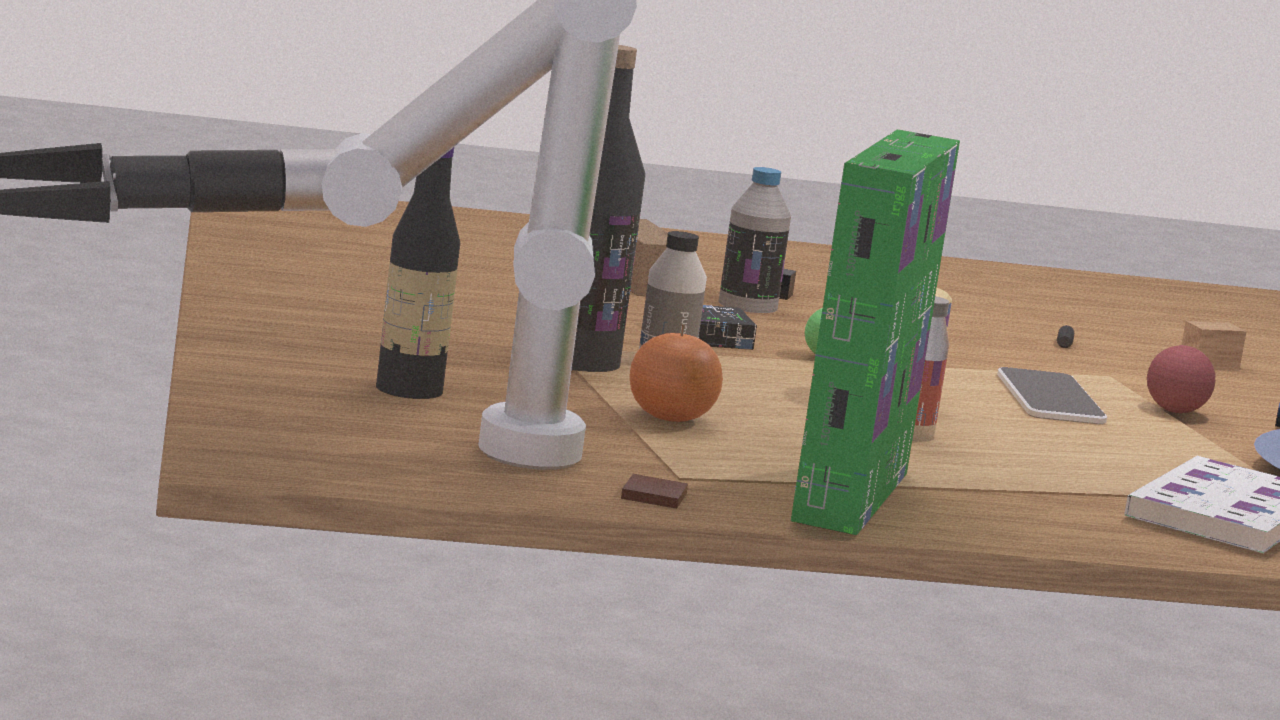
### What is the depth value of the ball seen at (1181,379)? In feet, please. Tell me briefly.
About 9.2 ft from the camera.

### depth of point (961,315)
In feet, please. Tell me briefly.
Maybe 10.4 ft.

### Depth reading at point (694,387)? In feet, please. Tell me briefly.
Around 8.3 ft.

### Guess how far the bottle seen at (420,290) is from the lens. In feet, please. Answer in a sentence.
That's 8.3 ft.

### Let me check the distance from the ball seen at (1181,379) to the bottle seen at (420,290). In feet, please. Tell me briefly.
Roughly 2.6 ft.

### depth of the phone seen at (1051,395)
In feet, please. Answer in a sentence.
Its depth is about 9.3 ft.

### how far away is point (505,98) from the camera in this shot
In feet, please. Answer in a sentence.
Point (505,98) sits about 7.8 ft away.

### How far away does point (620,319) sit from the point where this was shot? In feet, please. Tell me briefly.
Maybe 8.9 ft.

